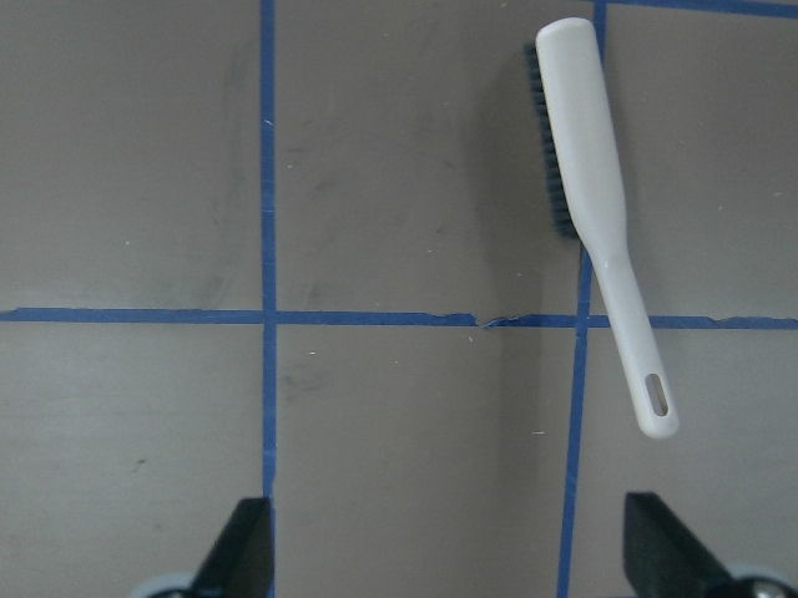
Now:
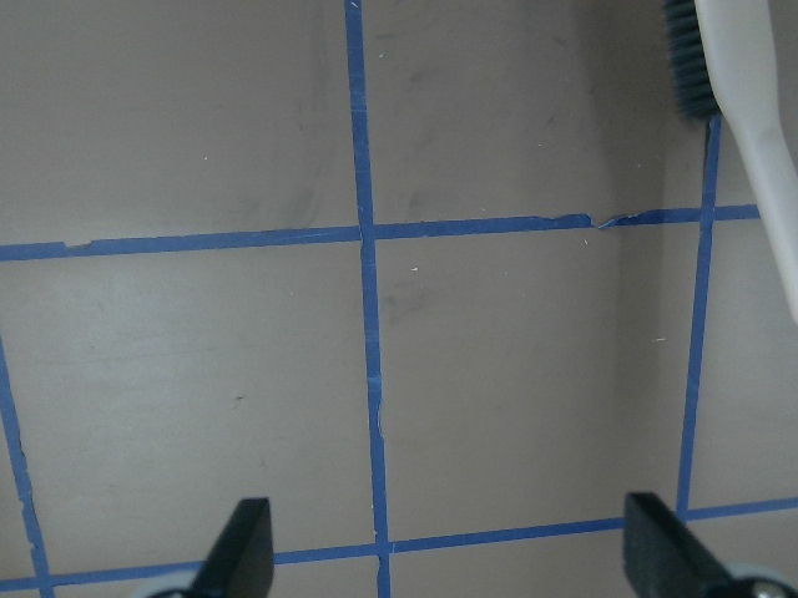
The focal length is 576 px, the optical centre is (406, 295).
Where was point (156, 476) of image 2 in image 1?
[55, 530]
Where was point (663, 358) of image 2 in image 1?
[542, 450]
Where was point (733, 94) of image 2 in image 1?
[587, 223]
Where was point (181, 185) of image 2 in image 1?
[103, 264]
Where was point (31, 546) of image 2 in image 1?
out of view
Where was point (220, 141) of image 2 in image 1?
[142, 229]
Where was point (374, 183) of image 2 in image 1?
[279, 274]
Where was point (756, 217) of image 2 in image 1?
hidden
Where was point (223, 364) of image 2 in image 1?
[128, 428]
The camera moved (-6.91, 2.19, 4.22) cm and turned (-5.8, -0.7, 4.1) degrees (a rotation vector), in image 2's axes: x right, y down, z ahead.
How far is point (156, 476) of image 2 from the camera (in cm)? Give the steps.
Same point in image 1: (55, 530)
Lens distortion: small
Corrected for the turn = (55, 530) rotated by (5.8, 0.7, -4.1) degrees = (92, 486)
Shift in x = 92 - 156 = -64 px
Pixels from centre = 92 - 406 = -314 px
Depth = (focal length × move right - pixels from centre × move ahead) / shift = (576 × (-6.91) - (-314) × 4.22) / (-64) = (-3980.16 - (-1325.08)) / (-64) = -2655.08 / (-64) = 41.5 cm
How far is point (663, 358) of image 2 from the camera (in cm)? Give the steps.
Same point in image 1: (542, 450)
Lens distortion: small
Corrected for the turn = (542, 450) rotated by (5.8, 0.7, -4.1) degrees = (555, 379)
Shift in x = 555 - 663 = -108 px
Pixels from centre = 555 - 406 = 149 px
Depth = (focal length × move right - pixels from centre × move ahead) / shift = (576 × (-6.91) - 149 × 4.22) / (-108) = (-3980.16 - 628.78) / (-108) = -4608.94 / (-108) = 42.7 cm
